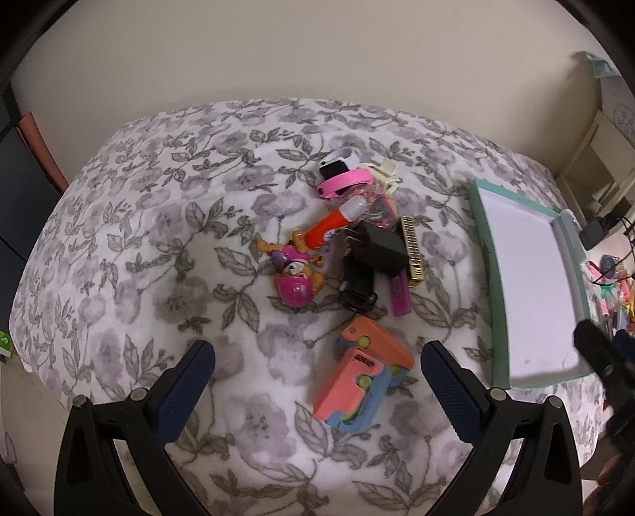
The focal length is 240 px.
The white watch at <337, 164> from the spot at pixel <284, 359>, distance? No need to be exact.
Estimated: 0.22 m.
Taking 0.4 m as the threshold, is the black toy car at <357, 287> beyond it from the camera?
Nope
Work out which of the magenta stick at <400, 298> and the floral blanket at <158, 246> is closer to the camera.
Going with the magenta stick.
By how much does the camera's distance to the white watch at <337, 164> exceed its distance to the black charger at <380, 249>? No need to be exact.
The white watch at <337, 164> is 0.06 m farther back.
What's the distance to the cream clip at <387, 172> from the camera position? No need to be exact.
0.29 m or so.
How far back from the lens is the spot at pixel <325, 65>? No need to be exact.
Looks like 0.37 m.
